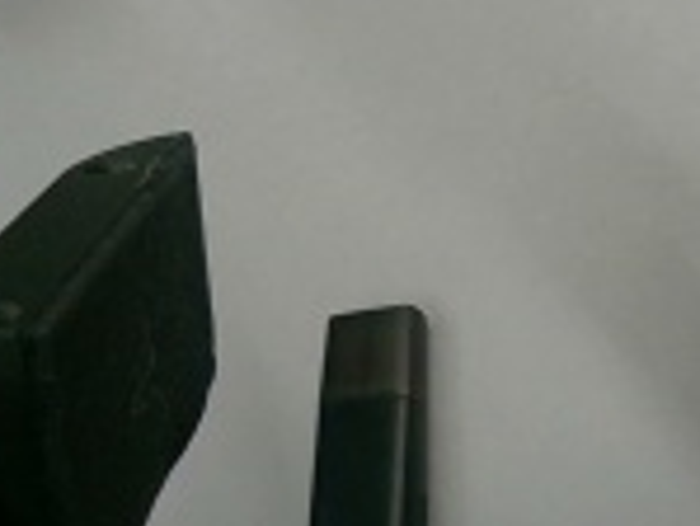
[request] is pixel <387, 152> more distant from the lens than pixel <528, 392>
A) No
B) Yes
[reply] B)
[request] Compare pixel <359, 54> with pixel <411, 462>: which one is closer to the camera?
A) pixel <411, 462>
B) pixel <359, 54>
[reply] A)
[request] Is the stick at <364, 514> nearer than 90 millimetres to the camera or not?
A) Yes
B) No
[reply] B)
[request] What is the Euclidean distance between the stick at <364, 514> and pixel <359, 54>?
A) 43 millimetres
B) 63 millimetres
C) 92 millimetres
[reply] C)
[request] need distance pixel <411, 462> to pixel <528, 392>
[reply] 20 millimetres
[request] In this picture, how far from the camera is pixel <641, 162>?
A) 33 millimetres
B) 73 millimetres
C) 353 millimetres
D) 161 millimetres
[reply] D)
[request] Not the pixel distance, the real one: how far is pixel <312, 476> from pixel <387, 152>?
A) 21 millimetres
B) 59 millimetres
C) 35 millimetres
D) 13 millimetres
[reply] B)
